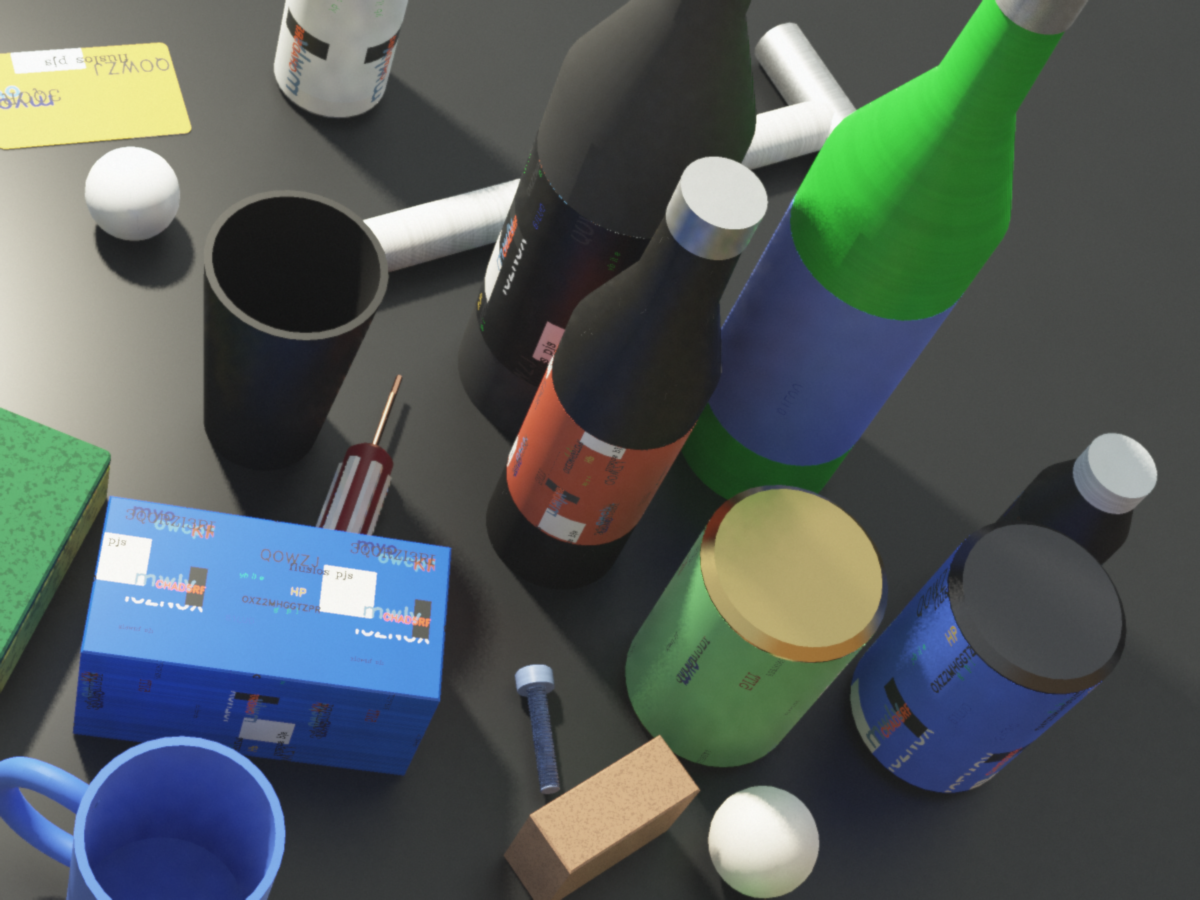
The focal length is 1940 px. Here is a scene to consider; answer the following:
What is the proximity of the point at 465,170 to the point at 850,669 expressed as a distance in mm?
297

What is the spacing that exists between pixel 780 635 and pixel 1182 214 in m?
0.457

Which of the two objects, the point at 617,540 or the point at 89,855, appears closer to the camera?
the point at 89,855

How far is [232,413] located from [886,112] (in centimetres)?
28.0

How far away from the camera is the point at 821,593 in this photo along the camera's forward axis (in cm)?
71.4

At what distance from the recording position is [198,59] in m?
0.909

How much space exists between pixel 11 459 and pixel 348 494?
0.132 meters

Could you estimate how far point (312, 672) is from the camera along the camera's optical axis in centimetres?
68.5

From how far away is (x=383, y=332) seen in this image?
2.811 feet

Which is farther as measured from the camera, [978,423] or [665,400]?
[978,423]

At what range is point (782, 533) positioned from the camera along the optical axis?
72.3cm

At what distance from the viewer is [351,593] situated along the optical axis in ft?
2.312

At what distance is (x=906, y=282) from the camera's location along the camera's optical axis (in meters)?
0.719

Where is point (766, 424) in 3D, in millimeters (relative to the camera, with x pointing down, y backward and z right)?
(-11, -810, 70)

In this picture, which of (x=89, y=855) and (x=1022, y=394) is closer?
(x=89, y=855)

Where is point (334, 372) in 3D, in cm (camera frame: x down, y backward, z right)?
(-3.0, -74.4, -10.2)

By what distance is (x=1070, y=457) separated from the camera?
0.925 m
